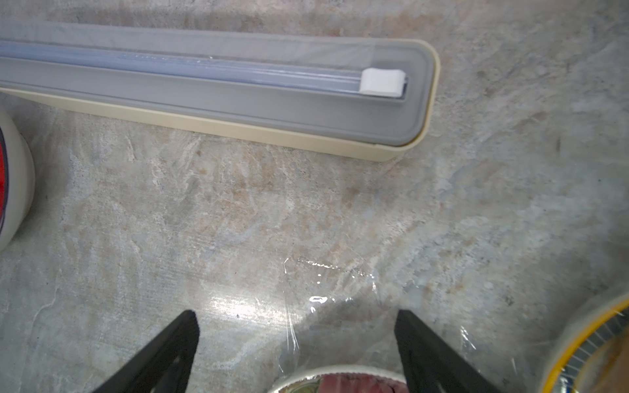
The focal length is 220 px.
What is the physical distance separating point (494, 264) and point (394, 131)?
12.8 cm

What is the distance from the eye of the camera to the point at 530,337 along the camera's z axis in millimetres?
158

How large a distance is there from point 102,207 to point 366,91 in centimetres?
28.2

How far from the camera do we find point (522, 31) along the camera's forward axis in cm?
15.6

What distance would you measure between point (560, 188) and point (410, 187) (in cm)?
9.6

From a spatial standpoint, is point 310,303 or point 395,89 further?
point 310,303

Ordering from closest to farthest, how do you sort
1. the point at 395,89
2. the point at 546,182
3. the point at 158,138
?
the point at 395,89 → the point at 546,182 → the point at 158,138

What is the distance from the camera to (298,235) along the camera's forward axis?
193 millimetres

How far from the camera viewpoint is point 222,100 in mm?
140

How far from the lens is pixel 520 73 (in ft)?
0.51

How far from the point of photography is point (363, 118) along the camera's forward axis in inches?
4.81

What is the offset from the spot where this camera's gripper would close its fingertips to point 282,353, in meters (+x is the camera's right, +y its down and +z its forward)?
(-0.018, 0.080, 0.102)

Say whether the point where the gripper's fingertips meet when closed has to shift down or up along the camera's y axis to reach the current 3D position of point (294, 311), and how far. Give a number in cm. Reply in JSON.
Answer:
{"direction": "down", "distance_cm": 4.4}

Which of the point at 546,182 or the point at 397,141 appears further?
the point at 546,182

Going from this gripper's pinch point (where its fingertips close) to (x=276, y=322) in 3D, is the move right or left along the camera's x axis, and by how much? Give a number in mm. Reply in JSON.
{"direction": "left", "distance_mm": 23}

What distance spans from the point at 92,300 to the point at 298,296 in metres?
0.23

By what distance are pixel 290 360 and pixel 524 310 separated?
185 mm

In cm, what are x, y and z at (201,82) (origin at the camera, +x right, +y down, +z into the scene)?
(-6.4, -6.8, 14.0)

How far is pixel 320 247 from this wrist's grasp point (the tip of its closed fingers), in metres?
0.10

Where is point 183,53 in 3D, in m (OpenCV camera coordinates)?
(-0.078, -0.088, 0.145)

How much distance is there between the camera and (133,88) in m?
0.15

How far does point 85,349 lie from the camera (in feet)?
0.81

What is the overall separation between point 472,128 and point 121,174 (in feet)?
1.06

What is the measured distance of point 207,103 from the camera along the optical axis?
14.3 cm

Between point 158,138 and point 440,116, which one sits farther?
point 158,138

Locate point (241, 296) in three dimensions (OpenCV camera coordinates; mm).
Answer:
(-55, 87, 204)

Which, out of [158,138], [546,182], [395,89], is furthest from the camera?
[158,138]
